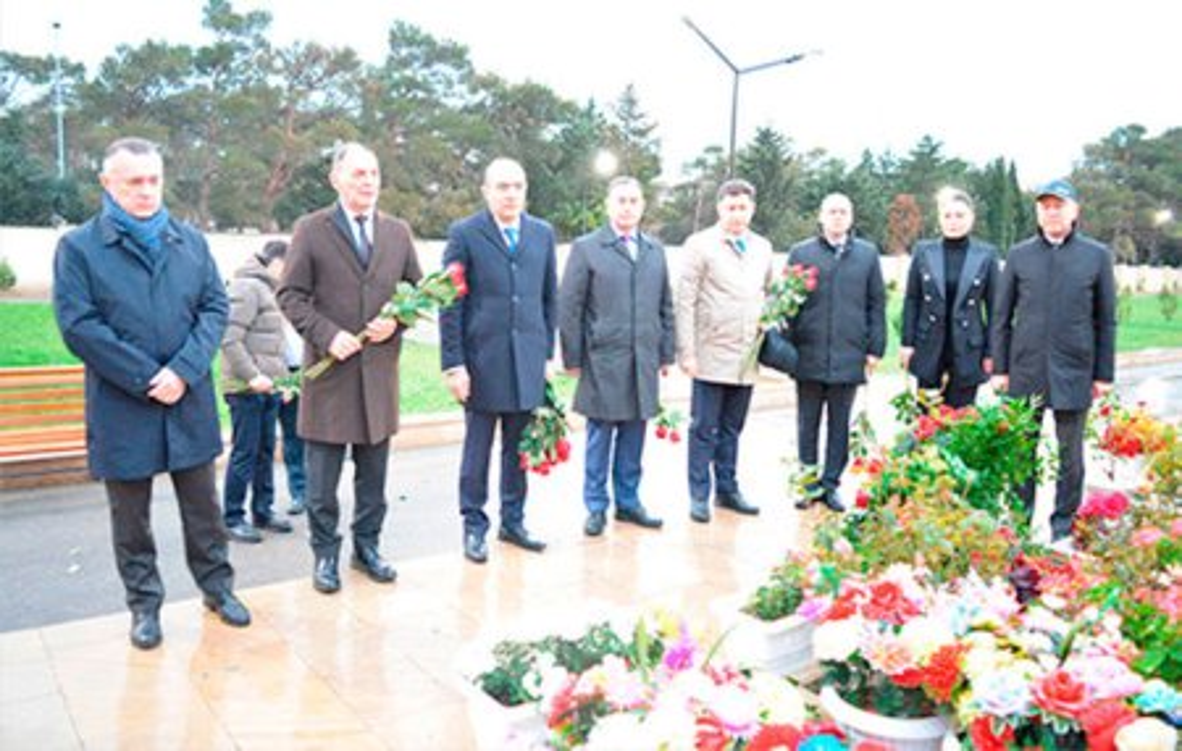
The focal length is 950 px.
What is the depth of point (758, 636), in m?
2.801
